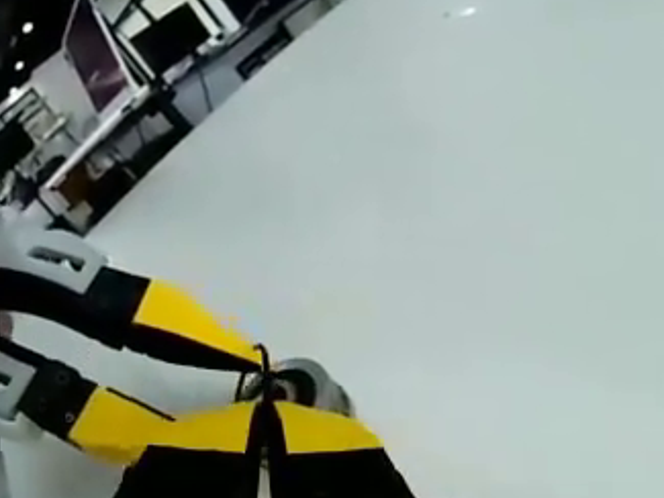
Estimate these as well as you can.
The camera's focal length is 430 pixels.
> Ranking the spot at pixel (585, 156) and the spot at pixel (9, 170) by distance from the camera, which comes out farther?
spot at pixel (9, 170)
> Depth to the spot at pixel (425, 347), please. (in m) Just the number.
0.153
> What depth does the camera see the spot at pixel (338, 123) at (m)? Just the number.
0.362
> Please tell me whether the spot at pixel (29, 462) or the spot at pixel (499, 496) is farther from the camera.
spot at pixel (29, 462)
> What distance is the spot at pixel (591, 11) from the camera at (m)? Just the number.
0.258
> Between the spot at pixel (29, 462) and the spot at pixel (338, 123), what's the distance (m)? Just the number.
0.359
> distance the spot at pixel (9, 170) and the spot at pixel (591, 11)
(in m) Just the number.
3.591
